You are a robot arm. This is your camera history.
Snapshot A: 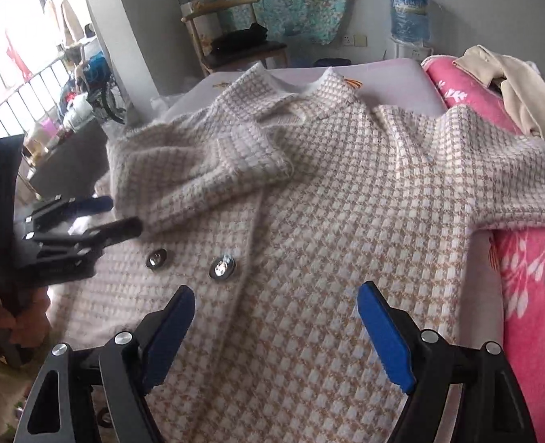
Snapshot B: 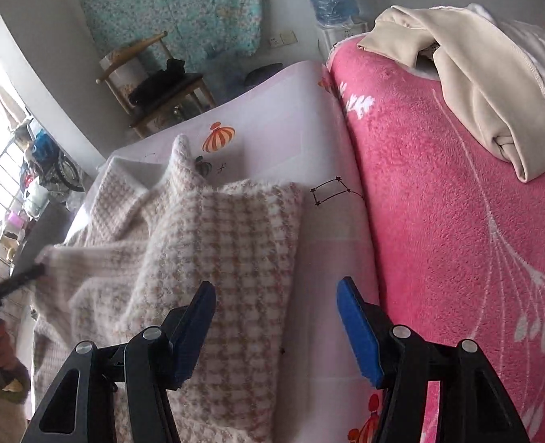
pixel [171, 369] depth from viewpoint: 6 cm.
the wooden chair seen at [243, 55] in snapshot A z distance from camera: 97 cm.
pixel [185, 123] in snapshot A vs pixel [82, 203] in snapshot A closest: Pixel [82, 203] in snapshot A.
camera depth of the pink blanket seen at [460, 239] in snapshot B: 12 cm.
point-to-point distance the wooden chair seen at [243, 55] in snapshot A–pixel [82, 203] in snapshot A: 107 cm.
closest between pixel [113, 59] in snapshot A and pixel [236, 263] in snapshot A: Pixel [236, 263] in snapshot A.
